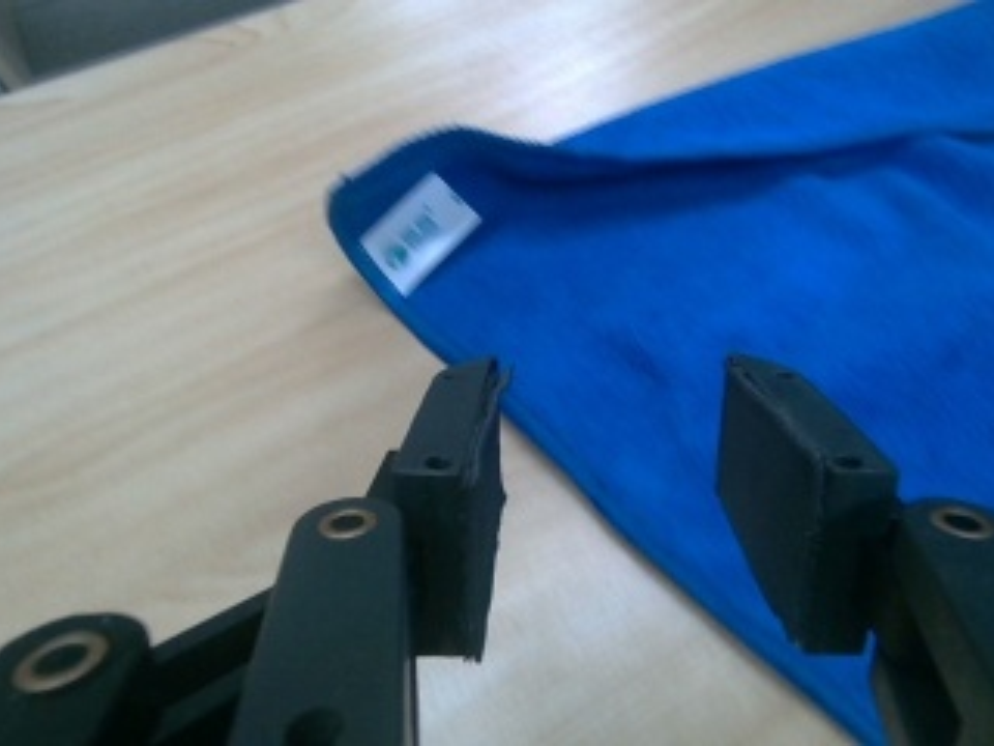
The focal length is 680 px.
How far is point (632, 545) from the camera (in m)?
0.17
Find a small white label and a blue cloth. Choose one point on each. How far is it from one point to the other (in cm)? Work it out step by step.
Small white label: at (414, 237), depth ≈ 21.4 cm
Blue cloth: at (896, 216), depth ≈ 22.6 cm
Gap in the image plane ≈ 16.0 cm
Depth gap = 22.6 − 21.4 = 1.2 cm
Total distance = √(gap in the image plane² + depth gap²) = √(16.0² + 1.2²) = 16.0 cm
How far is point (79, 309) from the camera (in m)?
0.21
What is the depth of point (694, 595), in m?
0.16
